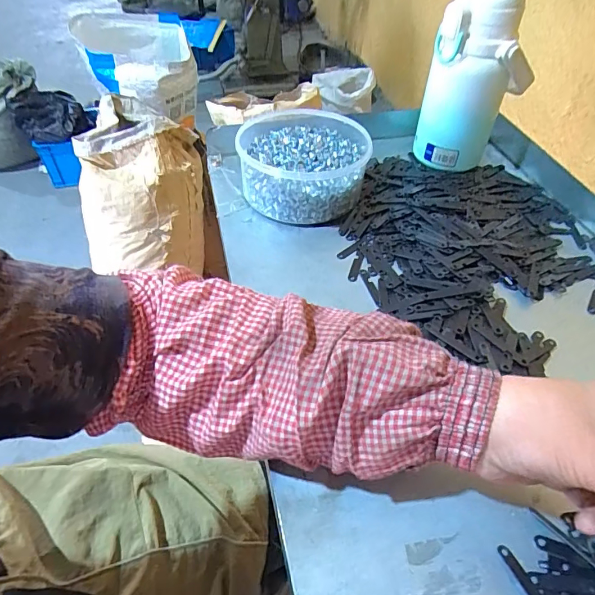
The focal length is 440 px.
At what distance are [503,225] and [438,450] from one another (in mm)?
322

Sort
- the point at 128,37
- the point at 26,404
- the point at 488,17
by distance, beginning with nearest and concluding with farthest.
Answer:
the point at 26,404, the point at 488,17, the point at 128,37

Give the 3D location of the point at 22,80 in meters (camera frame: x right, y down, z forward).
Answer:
(-1.109, -0.876, 1.779)

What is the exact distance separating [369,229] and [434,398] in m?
0.276

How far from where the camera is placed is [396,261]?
17.73 inches

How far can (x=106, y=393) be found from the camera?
0.257 meters

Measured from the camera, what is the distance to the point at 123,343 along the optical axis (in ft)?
0.861

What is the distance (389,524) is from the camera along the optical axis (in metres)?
0.277

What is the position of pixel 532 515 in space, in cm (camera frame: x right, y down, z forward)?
(15.2, 14.1, 28.5)

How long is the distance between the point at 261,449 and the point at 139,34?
1531 millimetres

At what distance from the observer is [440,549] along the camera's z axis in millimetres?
271

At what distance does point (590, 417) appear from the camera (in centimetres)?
22.5

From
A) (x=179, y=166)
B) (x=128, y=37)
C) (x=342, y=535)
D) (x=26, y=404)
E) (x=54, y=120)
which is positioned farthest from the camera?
(x=54, y=120)

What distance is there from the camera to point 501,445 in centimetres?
23.1

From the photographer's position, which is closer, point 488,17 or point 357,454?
point 357,454

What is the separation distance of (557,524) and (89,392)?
0.987 feet

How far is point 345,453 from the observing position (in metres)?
0.251

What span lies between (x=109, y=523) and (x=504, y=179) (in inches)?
23.43

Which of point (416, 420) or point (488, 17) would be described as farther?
point (488, 17)

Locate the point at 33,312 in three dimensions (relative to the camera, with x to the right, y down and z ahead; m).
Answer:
(-0.135, 0.008, 0.226)

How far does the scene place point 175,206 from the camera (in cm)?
117.7

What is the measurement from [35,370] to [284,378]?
5.20 inches

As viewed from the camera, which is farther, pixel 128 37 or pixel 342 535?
pixel 128 37
